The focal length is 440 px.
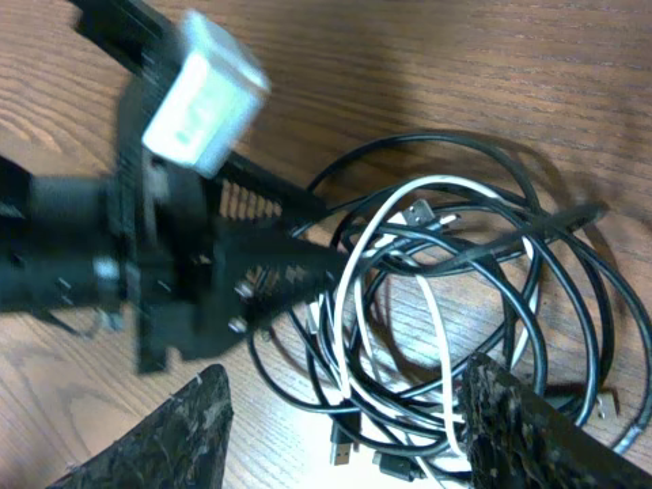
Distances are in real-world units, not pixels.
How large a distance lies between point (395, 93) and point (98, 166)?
0.273 meters

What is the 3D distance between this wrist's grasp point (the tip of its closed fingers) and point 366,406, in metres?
0.147

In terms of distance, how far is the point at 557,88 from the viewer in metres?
0.206

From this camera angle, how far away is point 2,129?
46.7 cm

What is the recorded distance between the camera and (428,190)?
0.234m

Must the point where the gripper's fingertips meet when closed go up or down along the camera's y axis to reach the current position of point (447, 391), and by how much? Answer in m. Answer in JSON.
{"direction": "down", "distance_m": 0.036}

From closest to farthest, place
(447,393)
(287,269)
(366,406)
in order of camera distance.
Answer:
(287,269) < (447,393) < (366,406)

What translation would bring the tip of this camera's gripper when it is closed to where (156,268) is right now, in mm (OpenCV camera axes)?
(-61, -26, 61)

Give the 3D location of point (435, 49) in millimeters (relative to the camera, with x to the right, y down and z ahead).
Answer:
(59, -105, 235)

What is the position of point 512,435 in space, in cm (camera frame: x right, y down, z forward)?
(3.0, 3.0, 6.9)

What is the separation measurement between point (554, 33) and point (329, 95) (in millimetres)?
124

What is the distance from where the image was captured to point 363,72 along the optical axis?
0.842 feet

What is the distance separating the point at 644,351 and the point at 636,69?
0.124 m

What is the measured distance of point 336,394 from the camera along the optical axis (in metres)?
0.262

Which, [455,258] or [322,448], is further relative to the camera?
[322,448]

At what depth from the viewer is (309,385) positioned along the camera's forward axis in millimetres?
274

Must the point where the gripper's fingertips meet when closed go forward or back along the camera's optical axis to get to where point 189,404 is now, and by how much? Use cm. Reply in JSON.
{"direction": "back", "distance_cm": 1.9}

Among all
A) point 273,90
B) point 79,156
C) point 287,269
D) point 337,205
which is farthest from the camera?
point 79,156

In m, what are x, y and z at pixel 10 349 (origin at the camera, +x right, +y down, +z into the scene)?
(-0.327, 0.109, 0.459)

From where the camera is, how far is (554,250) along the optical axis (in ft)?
0.676

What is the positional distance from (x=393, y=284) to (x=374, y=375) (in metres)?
0.054

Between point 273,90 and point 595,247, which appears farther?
point 273,90

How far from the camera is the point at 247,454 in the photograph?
299mm

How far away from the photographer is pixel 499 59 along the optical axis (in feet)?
0.719

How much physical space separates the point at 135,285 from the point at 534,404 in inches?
5.26

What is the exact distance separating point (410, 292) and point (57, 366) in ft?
1.165
